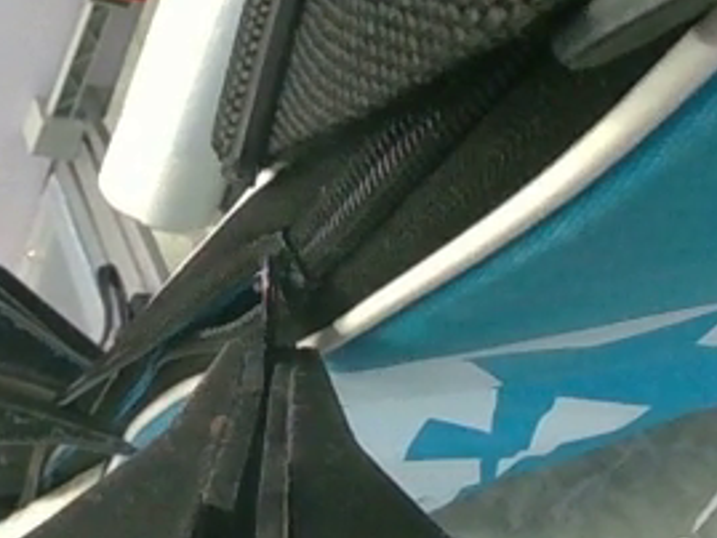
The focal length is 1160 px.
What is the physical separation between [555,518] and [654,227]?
29.0 cm

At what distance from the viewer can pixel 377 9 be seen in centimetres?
11.3

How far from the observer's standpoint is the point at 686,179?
12.0cm

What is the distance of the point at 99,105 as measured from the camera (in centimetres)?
79.6

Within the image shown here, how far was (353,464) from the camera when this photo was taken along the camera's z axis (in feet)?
0.330

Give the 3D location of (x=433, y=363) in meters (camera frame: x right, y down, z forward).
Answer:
(0.011, 0.014, 0.174)

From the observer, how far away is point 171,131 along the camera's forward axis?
56.9 centimetres

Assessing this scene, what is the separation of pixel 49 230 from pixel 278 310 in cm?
72.8

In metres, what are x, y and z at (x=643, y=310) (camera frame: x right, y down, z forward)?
(0.040, 0.006, 0.166)

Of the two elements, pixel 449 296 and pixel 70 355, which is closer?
pixel 449 296

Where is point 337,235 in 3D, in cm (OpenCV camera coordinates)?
(-0.3, -0.4, 14.3)

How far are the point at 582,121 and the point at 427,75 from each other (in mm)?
15

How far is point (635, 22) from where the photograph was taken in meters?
0.095

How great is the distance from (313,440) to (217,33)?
45.4 centimetres

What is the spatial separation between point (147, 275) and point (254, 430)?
1.977 ft

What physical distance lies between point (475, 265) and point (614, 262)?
0.019 metres

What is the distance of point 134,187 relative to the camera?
23.03 inches

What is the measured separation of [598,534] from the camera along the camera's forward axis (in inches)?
15.24

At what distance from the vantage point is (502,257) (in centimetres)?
13.0
